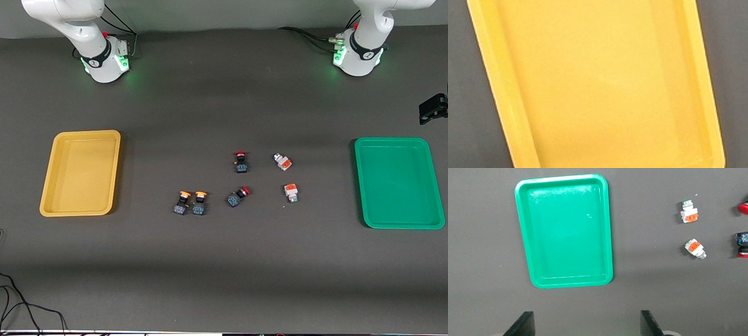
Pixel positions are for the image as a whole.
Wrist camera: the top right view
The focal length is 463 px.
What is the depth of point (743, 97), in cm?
60.6
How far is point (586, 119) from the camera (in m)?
0.60
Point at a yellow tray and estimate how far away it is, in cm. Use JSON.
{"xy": [498, 97], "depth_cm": 57.0}
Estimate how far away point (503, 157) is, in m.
0.61
